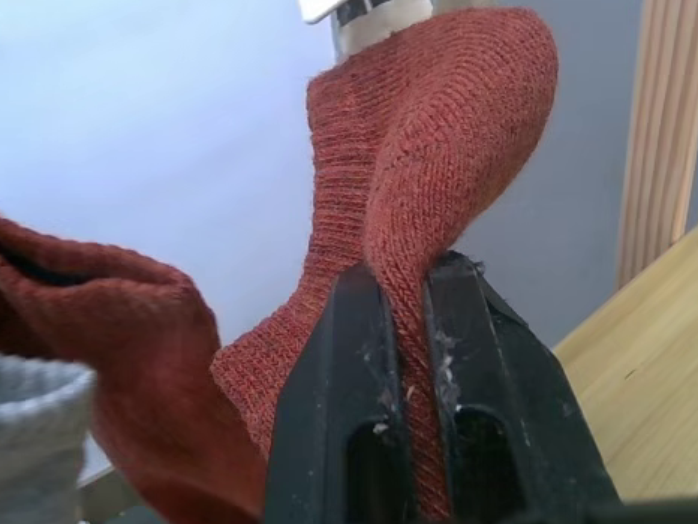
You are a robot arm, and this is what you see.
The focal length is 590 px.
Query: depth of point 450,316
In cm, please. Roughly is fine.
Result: The camera is 8 centimetres from point 450,316.
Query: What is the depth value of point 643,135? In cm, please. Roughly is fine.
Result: Estimated at 43 centimetres.
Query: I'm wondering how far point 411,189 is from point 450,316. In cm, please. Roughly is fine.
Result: They're about 3 centimetres apart.
